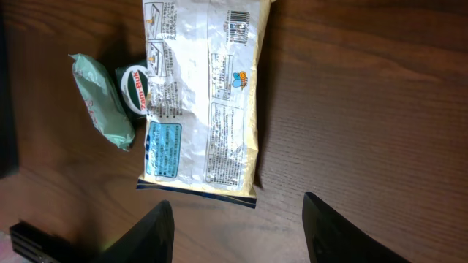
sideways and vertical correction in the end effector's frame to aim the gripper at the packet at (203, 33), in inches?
The sideways and vertical offset from the gripper's axis to the packet at (203, 33) is 1.0 inches to the left and 2.5 inches up.

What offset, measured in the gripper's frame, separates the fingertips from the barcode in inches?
0.2 inches to the right, 2.9 inches up and 5.4 inches forward, relative to the hand.

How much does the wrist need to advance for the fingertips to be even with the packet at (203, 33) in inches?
About 5.6 inches.

